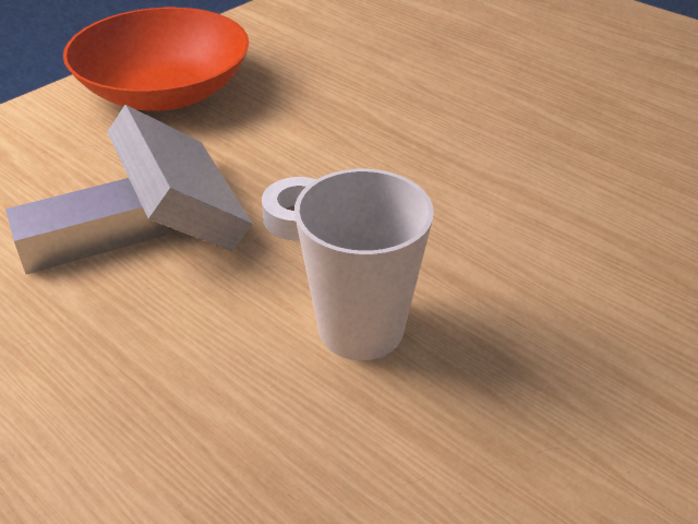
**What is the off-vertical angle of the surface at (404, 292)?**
7°

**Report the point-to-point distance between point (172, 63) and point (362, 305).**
0.438 m

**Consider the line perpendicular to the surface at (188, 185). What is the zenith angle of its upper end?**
42°

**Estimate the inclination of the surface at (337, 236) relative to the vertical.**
7°

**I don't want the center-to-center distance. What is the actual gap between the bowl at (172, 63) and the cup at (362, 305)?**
0.247 m

